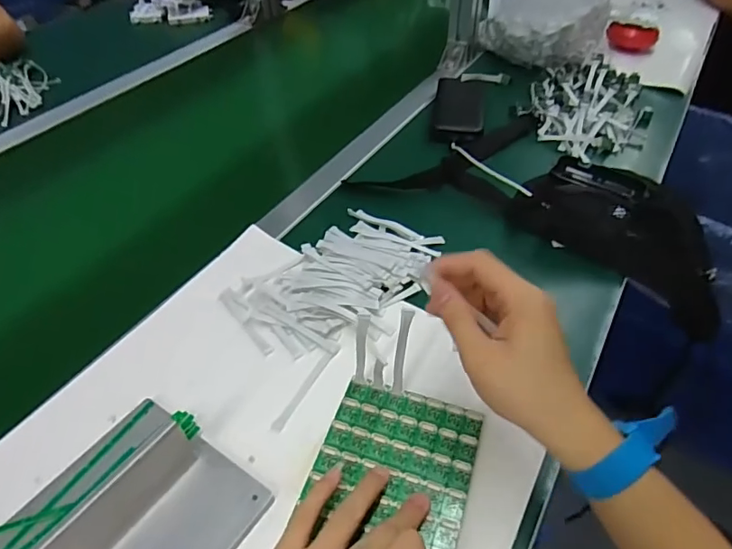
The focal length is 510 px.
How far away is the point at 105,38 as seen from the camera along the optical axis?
104.4 cm

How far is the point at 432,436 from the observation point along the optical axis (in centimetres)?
39.7

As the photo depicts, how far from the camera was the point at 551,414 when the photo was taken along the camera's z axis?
32.0 cm

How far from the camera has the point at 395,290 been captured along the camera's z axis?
0.52 meters

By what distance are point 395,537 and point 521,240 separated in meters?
0.38

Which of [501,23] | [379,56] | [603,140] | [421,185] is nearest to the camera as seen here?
[421,185]

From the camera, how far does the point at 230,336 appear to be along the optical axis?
0.49 metres

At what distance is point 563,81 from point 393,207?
1.283ft

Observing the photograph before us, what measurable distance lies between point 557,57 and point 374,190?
482 mm

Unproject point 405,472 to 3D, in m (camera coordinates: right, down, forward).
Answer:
(0.029, 0.145, 0.377)

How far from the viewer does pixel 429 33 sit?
1.58 meters

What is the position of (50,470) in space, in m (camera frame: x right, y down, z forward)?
(-0.240, 0.150, 0.398)

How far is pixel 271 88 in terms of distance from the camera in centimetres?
116.4

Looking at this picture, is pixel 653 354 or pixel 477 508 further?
pixel 653 354

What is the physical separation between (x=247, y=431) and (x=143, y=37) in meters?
0.96

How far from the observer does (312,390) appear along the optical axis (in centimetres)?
44.6

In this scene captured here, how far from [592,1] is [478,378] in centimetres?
80.6

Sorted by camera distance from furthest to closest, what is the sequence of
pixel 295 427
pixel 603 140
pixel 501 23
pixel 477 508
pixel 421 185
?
pixel 501 23 → pixel 603 140 → pixel 421 185 → pixel 295 427 → pixel 477 508

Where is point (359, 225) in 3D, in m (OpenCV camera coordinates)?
(-0.007, -0.057, 0.599)

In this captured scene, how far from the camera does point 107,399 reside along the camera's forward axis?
434 millimetres

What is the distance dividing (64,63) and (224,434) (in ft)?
2.81

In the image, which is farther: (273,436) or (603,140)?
(603,140)

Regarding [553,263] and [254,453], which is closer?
[254,453]
